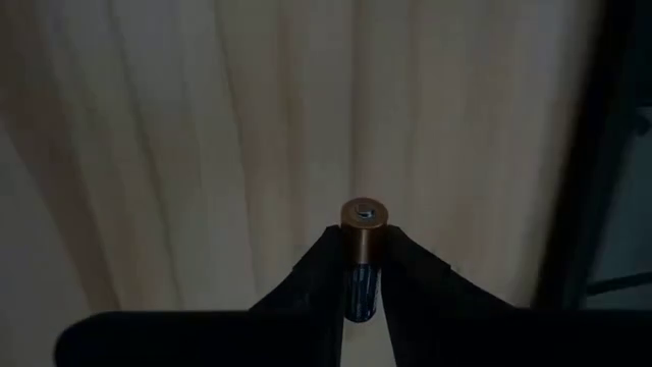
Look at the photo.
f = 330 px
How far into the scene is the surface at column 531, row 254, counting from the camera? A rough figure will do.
Close to 21 centimeters.
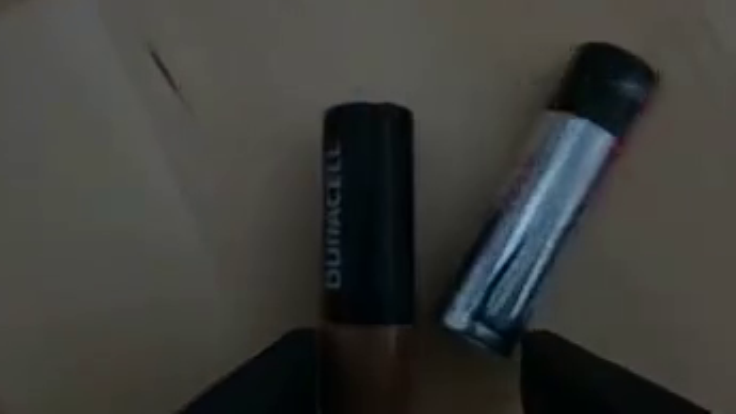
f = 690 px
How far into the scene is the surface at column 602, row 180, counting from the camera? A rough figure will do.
Close to 11 centimeters.
